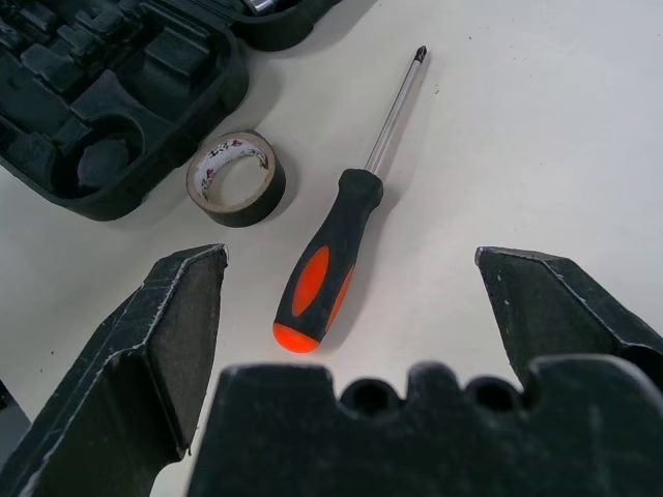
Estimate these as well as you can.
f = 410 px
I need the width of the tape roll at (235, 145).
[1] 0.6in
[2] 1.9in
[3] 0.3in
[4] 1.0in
2
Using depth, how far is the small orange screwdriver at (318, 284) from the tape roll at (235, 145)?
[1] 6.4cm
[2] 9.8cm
2
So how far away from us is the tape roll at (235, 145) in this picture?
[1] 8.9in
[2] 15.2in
1
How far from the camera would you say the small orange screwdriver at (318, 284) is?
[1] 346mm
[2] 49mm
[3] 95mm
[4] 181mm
4
